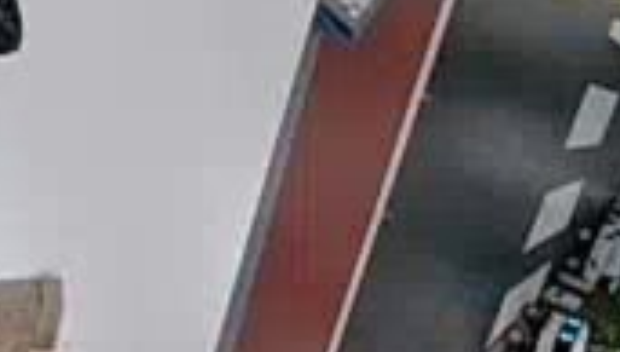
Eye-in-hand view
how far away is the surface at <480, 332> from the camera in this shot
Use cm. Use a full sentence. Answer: The surface at <480, 332> appears at a camera distance of 649 cm.
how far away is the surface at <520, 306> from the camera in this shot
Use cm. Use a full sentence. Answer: The surface at <520, 306> appears at a camera distance of 800 cm.
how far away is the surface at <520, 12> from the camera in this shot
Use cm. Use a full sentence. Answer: The surface at <520, 12> appears at a camera distance of 400 cm.
